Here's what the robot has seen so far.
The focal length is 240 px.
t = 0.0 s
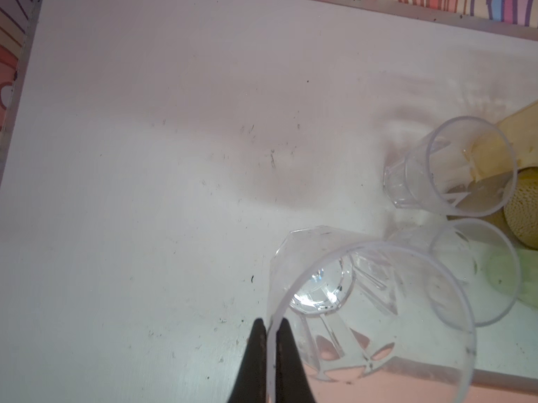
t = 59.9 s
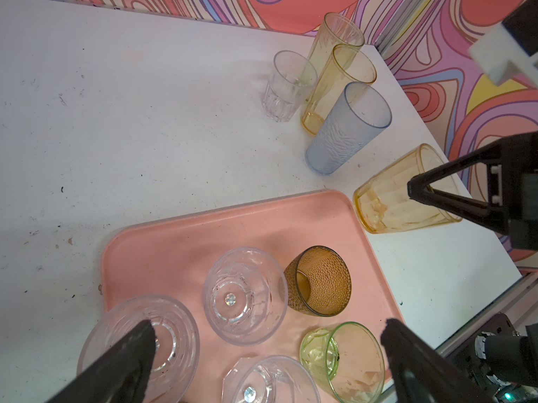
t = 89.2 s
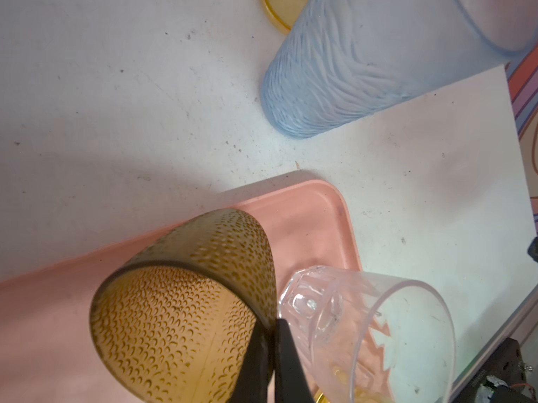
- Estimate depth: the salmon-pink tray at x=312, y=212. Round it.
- about 8 inches
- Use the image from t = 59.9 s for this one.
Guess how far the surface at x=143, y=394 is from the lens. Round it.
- about 4 inches
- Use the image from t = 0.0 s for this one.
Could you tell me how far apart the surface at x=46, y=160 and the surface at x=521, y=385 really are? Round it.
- about 24 inches
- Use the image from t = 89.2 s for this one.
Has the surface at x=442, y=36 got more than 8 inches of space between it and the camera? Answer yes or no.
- no
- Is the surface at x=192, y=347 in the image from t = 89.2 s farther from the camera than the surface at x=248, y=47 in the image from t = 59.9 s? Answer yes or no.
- no
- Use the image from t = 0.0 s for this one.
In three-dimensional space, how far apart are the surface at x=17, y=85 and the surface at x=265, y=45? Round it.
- about 12 inches
